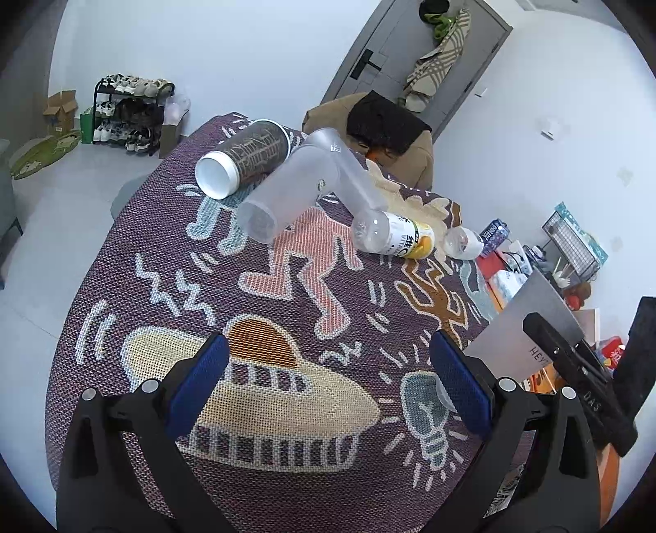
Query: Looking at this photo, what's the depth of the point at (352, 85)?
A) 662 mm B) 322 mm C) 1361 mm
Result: C) 1361 mm
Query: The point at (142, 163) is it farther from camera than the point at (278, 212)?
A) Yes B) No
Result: A) Yes
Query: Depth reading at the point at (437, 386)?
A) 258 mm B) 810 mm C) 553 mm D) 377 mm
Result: A) 258 mm
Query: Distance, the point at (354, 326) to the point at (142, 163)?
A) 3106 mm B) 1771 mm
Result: B) 1771 mm
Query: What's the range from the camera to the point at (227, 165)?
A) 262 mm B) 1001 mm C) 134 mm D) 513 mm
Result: A) 262 mm
